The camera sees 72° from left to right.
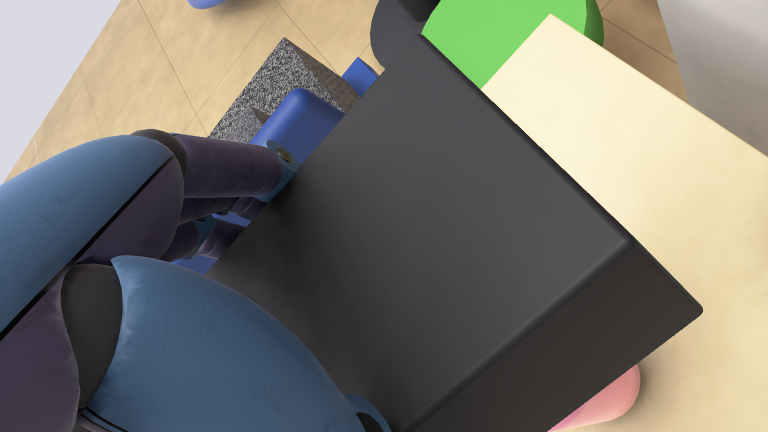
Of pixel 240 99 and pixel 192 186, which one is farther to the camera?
pixel 240 99

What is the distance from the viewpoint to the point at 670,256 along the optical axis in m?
0.40

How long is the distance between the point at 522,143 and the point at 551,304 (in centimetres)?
3.9

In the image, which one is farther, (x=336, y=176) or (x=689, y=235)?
(x=689, y=235)

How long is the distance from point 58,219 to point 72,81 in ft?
12.54

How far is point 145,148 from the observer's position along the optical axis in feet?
0.38

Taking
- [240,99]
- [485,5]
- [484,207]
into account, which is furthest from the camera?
[485,5]

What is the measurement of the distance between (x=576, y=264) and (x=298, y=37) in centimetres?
208.9

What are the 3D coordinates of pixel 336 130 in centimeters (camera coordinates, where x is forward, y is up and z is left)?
(17.6, 2.8, 1.6)

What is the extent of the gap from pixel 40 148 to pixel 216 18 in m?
1.72

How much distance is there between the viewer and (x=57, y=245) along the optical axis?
0.262 feet

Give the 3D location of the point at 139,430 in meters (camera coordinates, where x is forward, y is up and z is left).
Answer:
(0.080, -0.033, 0.037)

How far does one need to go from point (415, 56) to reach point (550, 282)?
0.285ft

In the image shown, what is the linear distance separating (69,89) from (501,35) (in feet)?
10.45

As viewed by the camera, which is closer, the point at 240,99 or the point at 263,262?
the point at 263,262

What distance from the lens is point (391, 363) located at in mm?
126

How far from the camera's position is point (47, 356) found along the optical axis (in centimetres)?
6.9

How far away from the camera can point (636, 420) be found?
0.39 m

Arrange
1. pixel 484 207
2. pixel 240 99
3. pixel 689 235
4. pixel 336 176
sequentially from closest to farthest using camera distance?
1. pixel 484 207
2. pixel 336 176
3. pixel 689 235
4. pixel 240 99

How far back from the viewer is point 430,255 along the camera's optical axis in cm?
13.0

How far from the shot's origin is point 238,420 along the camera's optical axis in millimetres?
85

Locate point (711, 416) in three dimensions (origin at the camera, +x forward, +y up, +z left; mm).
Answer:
(362, -138, -225)

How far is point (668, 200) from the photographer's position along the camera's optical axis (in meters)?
0.41
